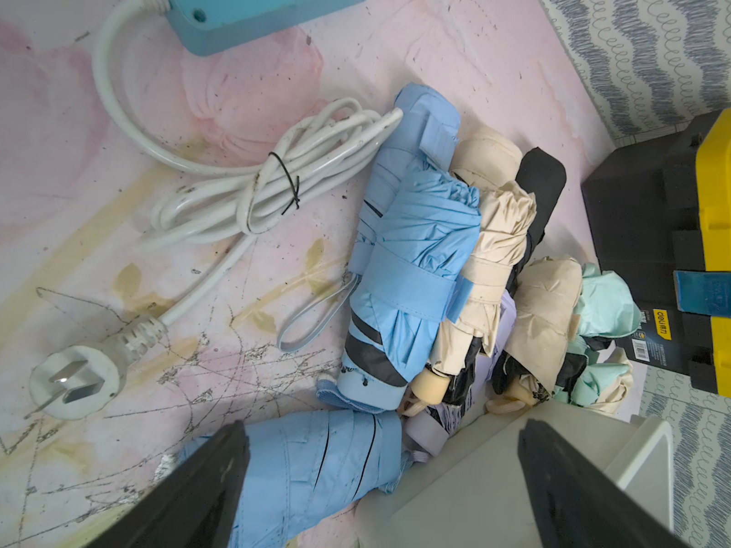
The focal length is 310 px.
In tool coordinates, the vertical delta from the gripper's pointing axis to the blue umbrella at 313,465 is 11.7 cm down.
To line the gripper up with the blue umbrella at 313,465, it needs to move 4.8 cm to the left.
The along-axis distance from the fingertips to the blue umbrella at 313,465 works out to 6.6 cm.
